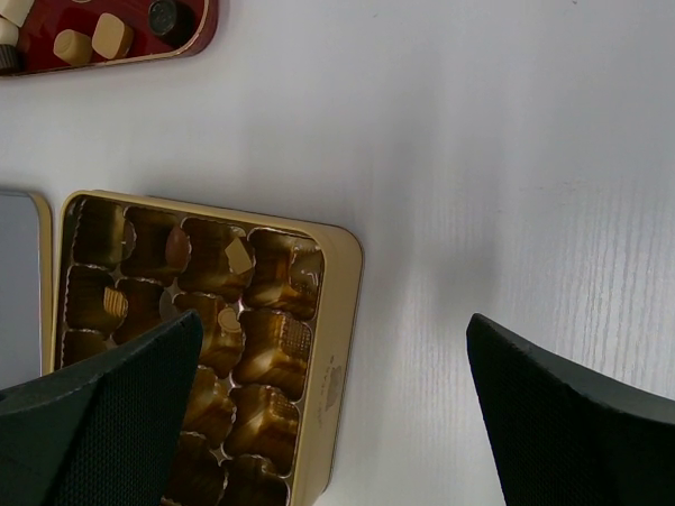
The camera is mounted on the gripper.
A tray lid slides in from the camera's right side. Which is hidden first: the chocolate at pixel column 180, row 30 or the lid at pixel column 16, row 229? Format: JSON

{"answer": "the chocolate"}

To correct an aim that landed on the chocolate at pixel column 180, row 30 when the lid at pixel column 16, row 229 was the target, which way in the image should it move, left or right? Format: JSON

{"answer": "left"}

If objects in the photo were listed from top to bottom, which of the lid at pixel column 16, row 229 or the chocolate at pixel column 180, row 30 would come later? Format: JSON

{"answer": "the lid"}

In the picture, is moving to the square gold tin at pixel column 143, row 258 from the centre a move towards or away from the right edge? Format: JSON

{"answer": "away from"}

